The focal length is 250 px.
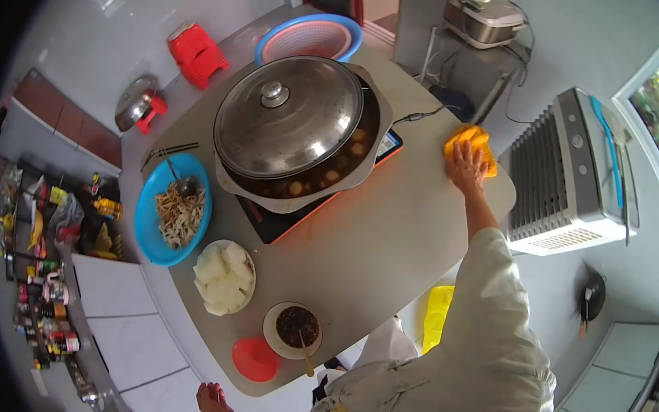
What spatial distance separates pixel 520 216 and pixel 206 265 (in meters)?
1.027

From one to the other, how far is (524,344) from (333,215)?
48.4 cm

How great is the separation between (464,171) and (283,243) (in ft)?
1.530

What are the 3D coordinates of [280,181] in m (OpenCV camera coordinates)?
(-0.098, -0.049, 0.486)

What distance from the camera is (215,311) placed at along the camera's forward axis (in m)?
0.497

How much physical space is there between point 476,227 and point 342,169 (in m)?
0.292

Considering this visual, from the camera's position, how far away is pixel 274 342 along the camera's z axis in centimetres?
47.4

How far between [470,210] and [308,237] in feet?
1.223

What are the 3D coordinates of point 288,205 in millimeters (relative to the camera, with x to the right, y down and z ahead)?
(-70, -2, 414)

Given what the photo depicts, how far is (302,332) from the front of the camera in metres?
0.490

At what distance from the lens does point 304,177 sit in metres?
0.485

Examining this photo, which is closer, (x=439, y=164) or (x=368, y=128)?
(x=368, y=128)

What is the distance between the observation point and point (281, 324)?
0.505m

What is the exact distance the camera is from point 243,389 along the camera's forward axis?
462 mm

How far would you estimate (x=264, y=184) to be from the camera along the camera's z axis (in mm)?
492

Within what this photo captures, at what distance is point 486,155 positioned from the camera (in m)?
0.554

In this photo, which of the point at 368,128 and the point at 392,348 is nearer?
the point at 368,128

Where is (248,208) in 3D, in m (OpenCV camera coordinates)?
(-0.183, 0.005, 0.531)

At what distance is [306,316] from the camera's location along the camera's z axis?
500 millimetres

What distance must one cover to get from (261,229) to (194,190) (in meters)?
0.285
